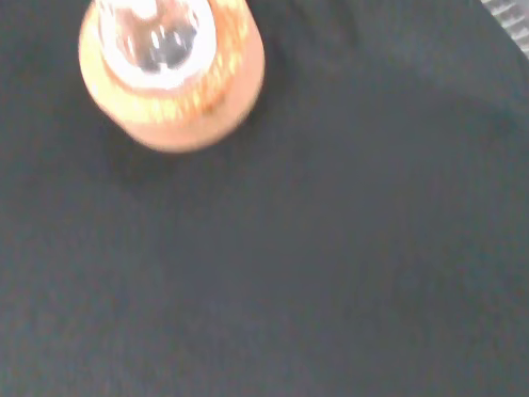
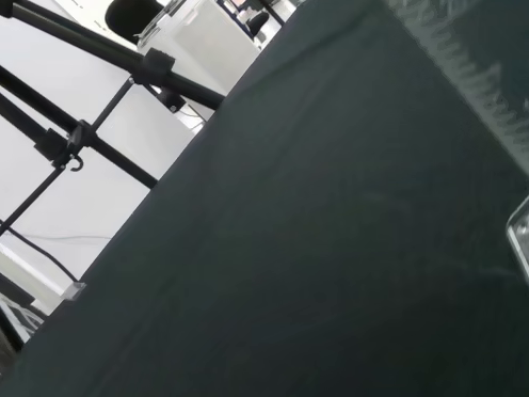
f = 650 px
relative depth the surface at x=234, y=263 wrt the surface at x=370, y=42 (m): -0.099
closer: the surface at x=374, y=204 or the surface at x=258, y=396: surface at x=258, y=396
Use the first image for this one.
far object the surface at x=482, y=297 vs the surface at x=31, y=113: surface at x=31, y=113
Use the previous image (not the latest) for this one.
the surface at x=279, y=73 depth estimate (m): 0.334
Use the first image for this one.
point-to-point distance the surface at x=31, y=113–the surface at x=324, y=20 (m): 0.165
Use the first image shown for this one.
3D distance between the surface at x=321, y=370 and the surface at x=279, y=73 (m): 0.148
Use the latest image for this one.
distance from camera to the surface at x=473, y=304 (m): 0.185
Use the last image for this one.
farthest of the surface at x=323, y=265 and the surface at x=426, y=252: surface at x=323, y=265
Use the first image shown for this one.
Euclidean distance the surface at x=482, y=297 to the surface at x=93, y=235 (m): 0.190
